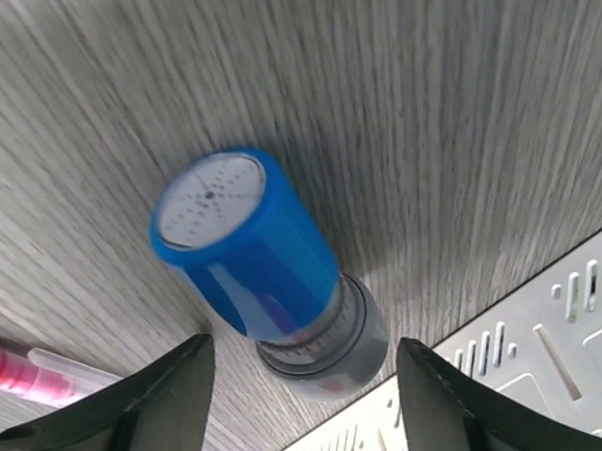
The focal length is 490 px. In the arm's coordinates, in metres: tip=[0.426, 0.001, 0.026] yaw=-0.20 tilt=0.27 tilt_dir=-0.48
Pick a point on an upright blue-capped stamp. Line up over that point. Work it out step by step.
Upright blue-capped stamp: at (266, 276)
Spot straight below the gripper: (302, 341)
Gap right in the image ≈ -0.011 m
Gap up in the image ≈ 0.057 m
Image right, in the arm's axes = (cos(yaw), sin(yaw)) = (cos(-0.20), sin(-0.20)) = (0.980, -0.199)
Image up, in the arm's axes = (-sin(yaw), cos(yaw)) = (0.199, 0.980)
Move = gap right * image right + gap up * image up = -0.011 * (0.980, -0.199) + 0.057 * (0.199, 0.980) = (0.001, 0.058) m
New position = tip + move = (0.426, 0.001) + (0.001, 0.058) = (0.427, 0.059) m
Length of the move = sqrt(0.001^2 + 0.058^2) = 0.058 m
Lined up to begin with (within 0.02 m)? 0.058 >= 0.02, so no
